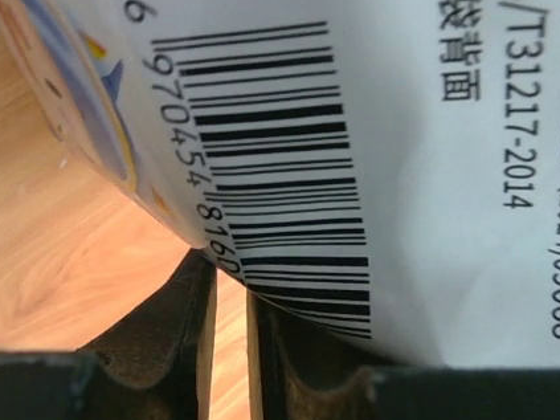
The spot at [212, 288] is at a depth of four inches.
The spot at [528, 211] is at a depth of three inches.
The spot at [56, 282] is at a depth of seven inches.
The spot at [131, 168] is at a depth of three inches.
The spot at [197, 215] is at a depth of three inches.
Between the spot at [528, 211] and the spot at [212, 288], the distance is two inches.
